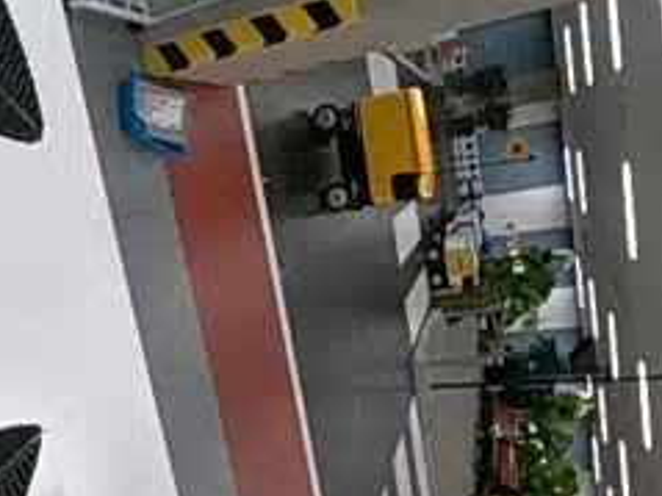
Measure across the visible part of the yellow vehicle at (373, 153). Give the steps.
True size ~ 69.0 cm
Edge pixels: (365, 98), (381, 202)
Size in pixels = sqrt((381 - 365)**2 + (202 - 98)**2) = 105 px
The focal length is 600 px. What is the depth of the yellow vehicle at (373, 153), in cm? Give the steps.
Depth = focal length * true size / size in pixels = 600 * 69.0 / 105 = 394.3 cm
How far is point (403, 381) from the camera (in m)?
6.073
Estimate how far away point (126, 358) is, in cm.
59.3
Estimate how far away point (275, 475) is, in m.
2.906
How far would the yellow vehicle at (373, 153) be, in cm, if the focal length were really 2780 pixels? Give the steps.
Depth = focal length * true size / size in pixels = 2780 * 69.0 / 105 = 1826.9 cm
